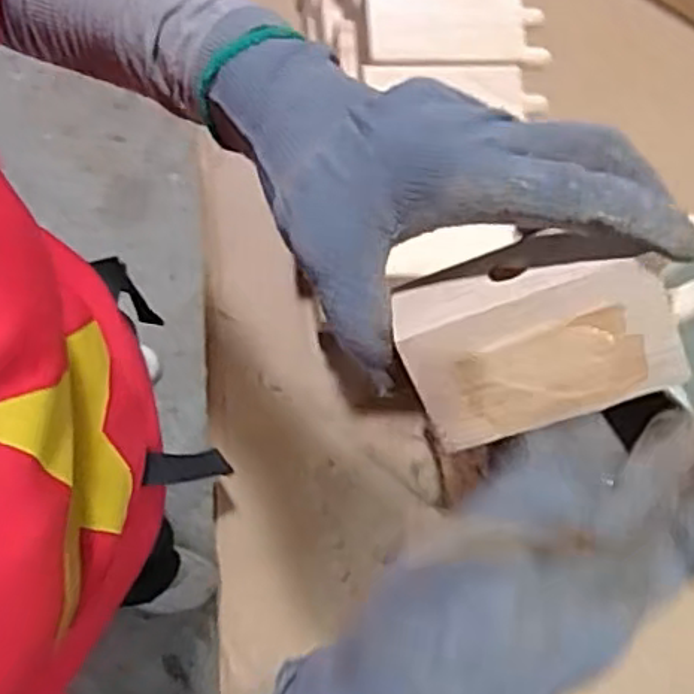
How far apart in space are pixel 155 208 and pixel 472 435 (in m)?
1.202

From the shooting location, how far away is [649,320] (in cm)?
27.1

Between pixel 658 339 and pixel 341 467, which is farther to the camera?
pixel 341 467

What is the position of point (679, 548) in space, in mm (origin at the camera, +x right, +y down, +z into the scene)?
(95, 58, 258)

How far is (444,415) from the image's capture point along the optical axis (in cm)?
28.9

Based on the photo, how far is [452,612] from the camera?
0.809 ft

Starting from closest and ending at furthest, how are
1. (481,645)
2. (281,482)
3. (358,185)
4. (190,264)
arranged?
(481,645), (358,185), (281,482), (190,264)

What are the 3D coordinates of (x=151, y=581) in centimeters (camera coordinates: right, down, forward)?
(-28.5, 33.8, 121.5)

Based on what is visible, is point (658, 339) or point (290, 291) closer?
point (658, 339)

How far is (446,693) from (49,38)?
30.0cm

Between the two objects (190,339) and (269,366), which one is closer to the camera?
(269,366)

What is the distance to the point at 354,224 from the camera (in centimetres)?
27.4

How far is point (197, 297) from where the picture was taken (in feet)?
4.558

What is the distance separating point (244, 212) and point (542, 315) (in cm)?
36.8

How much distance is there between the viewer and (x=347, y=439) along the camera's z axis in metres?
0.588

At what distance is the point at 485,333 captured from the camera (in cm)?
27.1

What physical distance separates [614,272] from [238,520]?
37.5 cm

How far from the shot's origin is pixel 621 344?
0.275 m

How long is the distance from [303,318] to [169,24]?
1.010 ft

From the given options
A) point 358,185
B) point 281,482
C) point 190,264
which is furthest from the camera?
point 190,264

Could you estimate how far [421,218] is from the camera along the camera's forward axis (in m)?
0.270

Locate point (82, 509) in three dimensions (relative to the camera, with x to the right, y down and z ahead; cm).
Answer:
(-12.4, 7.6, 38.7)

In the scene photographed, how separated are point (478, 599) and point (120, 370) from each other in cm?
26.6
